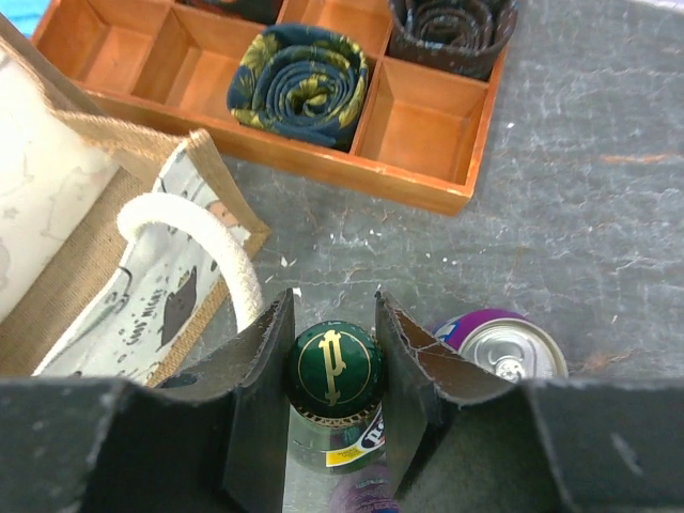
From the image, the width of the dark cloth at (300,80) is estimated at 8.9 centimetres.
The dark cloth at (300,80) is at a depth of 31.3 centimetres.
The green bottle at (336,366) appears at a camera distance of 11.4 centimetres.
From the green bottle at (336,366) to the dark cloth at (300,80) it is 25.9 centimetres.
